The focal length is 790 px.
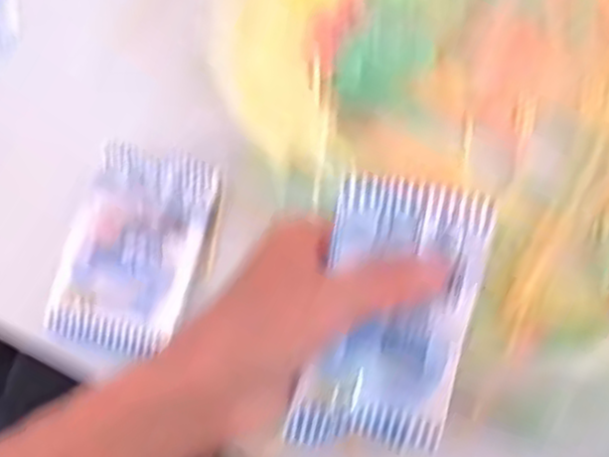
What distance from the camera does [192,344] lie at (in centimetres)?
30.8

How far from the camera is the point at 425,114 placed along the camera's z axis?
458 millimetres

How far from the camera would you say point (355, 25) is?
0.454 meters

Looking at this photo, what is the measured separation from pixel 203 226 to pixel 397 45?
152 mm

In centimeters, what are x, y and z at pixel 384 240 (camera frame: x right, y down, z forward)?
(3.3, 0.5, 32.0)

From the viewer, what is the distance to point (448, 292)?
0.319 m

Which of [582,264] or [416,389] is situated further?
[582,264]

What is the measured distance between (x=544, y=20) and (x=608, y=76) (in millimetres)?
51

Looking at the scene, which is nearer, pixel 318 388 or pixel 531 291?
pixel 318 388

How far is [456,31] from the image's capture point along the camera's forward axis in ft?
1.514

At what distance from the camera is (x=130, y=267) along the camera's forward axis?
439 mm

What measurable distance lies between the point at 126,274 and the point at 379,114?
16.8 cm

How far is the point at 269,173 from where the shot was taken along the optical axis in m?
0.442

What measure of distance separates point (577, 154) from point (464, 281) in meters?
0.184

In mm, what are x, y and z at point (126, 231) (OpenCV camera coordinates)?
(-100, 2, 443)

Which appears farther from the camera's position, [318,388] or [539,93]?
[539,93]

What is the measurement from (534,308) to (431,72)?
0.482 feet

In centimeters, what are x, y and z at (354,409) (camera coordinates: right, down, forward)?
(2.1, 7.8, 33.5)

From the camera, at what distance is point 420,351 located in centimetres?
32.5

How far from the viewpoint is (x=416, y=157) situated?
453 millimetres

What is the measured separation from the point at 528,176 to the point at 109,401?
0.899 feet
